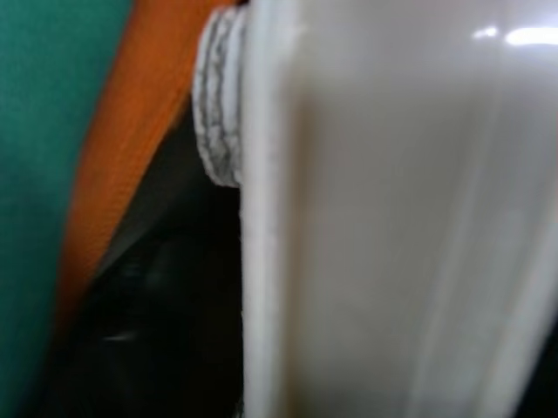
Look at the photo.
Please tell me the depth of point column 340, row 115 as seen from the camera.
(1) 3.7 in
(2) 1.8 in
2
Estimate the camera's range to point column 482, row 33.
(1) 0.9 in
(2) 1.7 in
2
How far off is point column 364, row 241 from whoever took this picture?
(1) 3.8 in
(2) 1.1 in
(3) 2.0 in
3
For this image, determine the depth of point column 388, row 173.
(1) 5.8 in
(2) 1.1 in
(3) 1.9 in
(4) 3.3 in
3
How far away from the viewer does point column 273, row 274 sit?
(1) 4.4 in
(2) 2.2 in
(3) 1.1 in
2
